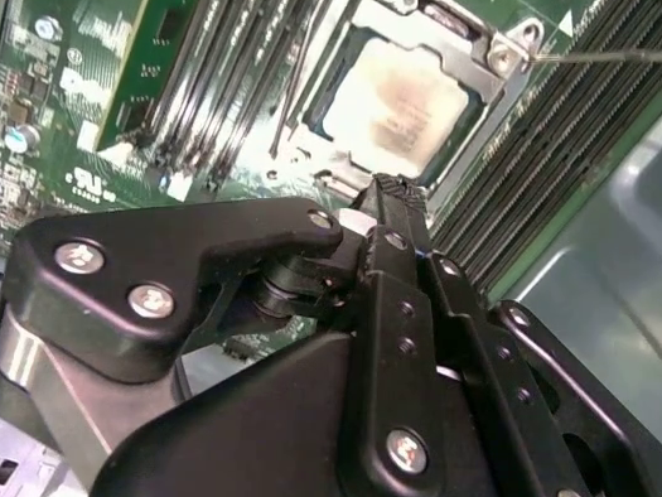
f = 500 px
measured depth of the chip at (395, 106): 179 mm
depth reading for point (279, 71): 180 mm
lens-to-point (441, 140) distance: 186 mm
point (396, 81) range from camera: 175 mm
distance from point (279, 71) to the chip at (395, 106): 44 mm
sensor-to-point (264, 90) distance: 184 mm
